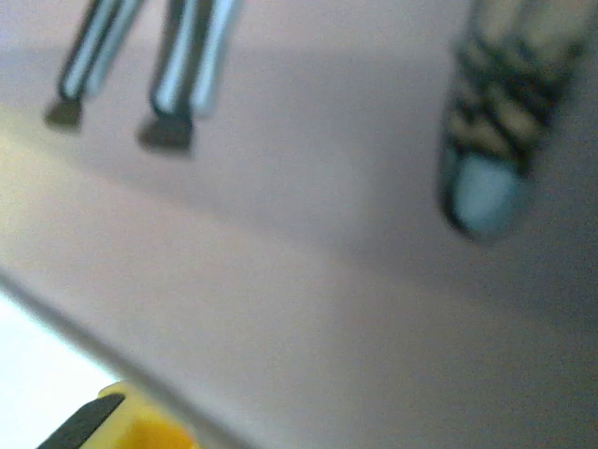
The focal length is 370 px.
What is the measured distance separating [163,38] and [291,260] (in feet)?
0.376

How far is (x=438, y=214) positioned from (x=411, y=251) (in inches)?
0.54

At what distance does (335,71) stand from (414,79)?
0.088 feet

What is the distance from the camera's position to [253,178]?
0.452 ft

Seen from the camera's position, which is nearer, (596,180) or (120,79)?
(596,180)

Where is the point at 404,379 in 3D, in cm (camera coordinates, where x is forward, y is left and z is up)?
(11.0, -3.2, -4.6)

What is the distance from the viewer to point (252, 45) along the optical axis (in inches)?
5.55

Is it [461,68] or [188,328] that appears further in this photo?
[188,328]

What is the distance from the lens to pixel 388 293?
115 mm

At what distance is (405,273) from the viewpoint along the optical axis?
0.370 feet

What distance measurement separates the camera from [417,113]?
0.370ft

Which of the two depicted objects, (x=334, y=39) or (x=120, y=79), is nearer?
(x=334, y=39)

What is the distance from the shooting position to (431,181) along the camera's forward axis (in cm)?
11.0

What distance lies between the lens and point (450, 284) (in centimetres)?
10.6

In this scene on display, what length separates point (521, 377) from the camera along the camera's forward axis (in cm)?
9.5

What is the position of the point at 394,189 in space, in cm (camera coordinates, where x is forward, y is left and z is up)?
(11.5, -3.1, 1.1)

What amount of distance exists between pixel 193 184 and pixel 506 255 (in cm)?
11.4

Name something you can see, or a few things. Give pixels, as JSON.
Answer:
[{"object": "padlock", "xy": [478, 192]}]
